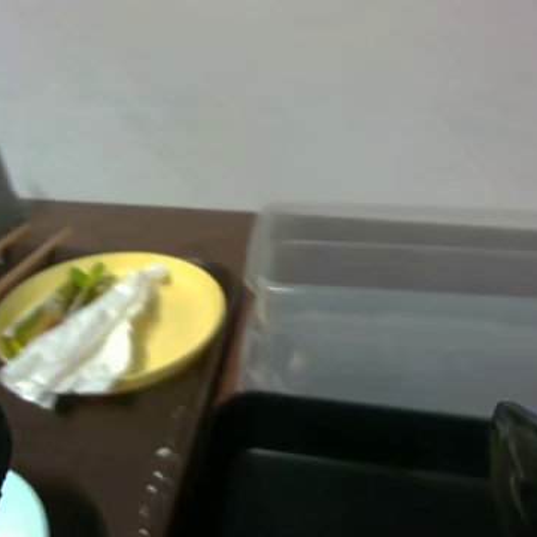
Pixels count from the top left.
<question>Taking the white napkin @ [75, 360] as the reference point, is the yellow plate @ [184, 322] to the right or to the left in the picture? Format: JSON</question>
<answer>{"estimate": "right"}</answer>
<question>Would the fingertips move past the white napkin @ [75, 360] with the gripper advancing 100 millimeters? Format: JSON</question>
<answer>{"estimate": false}</answer>
